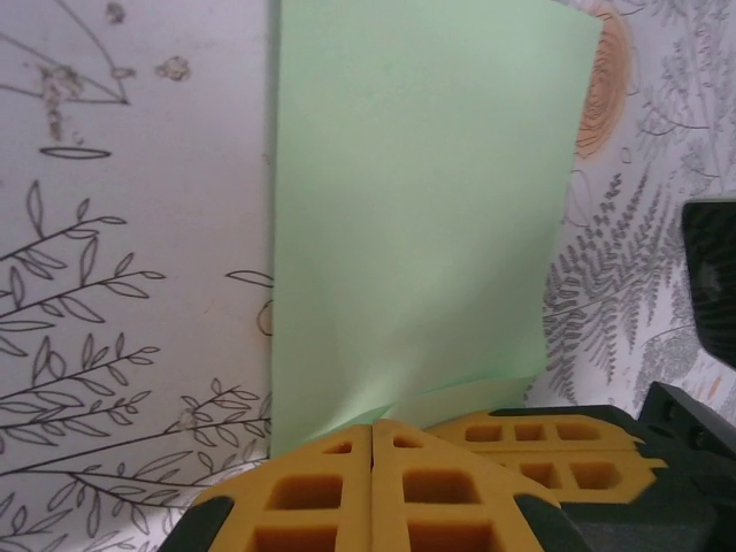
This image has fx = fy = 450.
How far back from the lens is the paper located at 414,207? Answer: approximately 0.10 meters
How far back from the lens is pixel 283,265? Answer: approximately 0.09 meters
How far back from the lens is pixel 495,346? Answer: approximately 0.14 meters
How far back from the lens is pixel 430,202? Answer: approximately 0.10 meters
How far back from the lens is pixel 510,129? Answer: approximately 0.11 meters
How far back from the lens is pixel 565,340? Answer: approximately 0.17 meters
